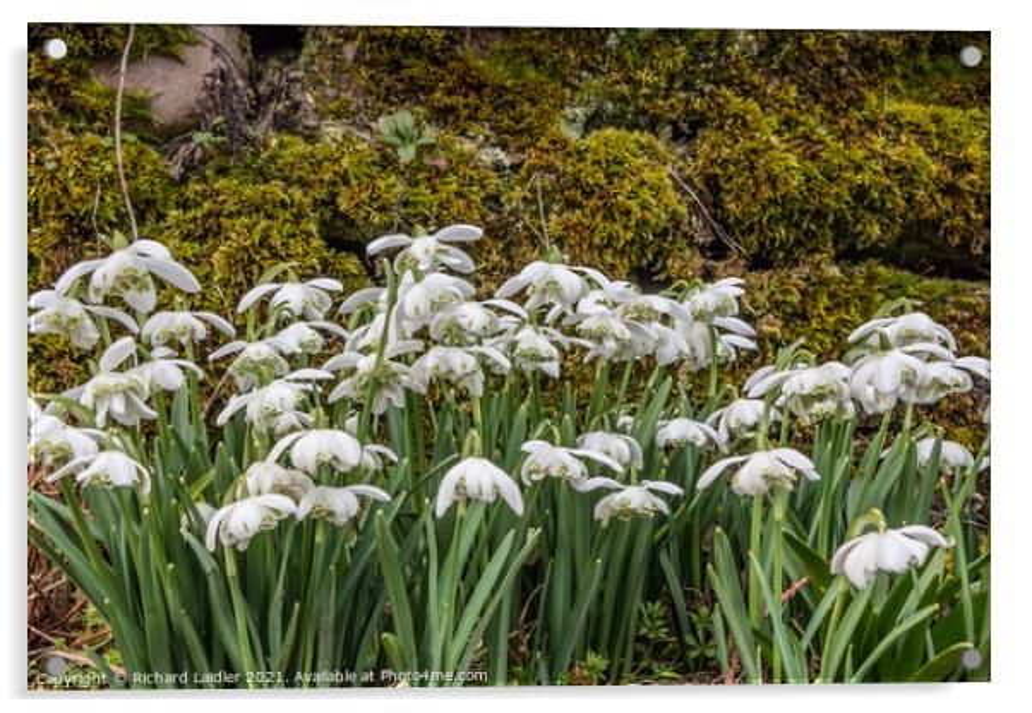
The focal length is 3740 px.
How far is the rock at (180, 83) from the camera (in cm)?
130.9
